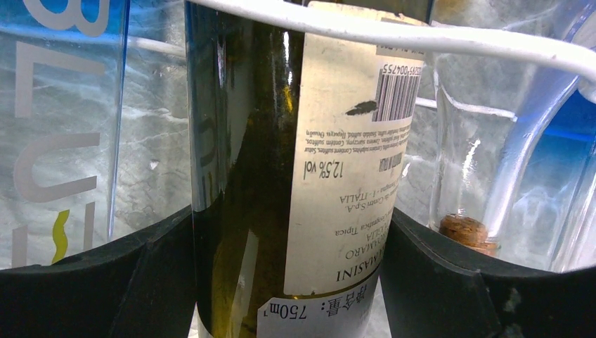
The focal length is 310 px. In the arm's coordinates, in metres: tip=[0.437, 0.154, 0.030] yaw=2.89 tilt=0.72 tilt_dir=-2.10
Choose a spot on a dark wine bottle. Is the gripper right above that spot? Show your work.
Dark wine bottle: at (303, 98)
Where the gripper would land: (291, 205)
Error right in the image ≈ -0.010 m (as if seen from straight overhead; perspective puts the point's pixel right of the landing spot)
Error up in the image ≈ 0.048 m
Image right, in the arm's axes = (cos(yaw), sin(yaw)) = (cos(2.89), sin(2.89)) = (-0.969, 0.249)
Image up, in the arm's axes = (-sin(yaw), cos(yaw)) = (-0.249, -0.969)
Move = error right × image right + error up × image up = -0.010 × (-0.969, 0.249) + 0.048 × (-0.249, -0.969) = (-0.002, -0.049) m
Goal = tip + move = (0.437, 0.154) + (-0.002, -0.049) = (0.435, 0.105) m
Distance to move = √((-0.002)² + (-0.049)²) = 0.049 m
Lined up (within 0.02 m)? 0.049 ≥ 0.02, so no
